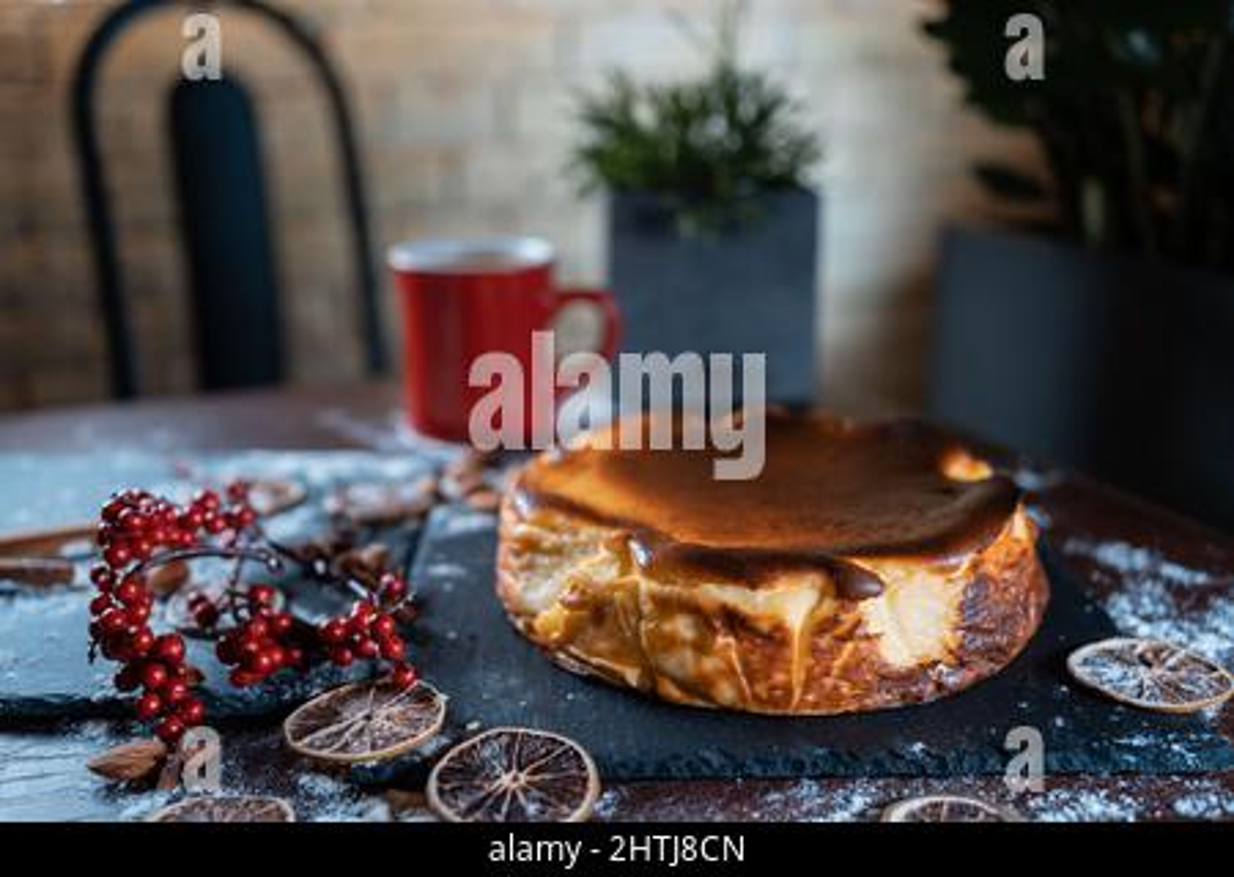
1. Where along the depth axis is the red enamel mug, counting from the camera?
845 millimeters
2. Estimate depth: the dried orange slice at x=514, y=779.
574 millimeters
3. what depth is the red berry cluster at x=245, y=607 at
652 millimeters
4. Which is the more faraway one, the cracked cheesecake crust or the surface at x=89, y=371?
the surface at x=89, y=371
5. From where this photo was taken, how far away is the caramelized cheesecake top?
681 millimeters
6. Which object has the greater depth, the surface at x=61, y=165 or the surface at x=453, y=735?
the surface at x=61, y=165
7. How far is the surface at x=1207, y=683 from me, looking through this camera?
623 millimeters
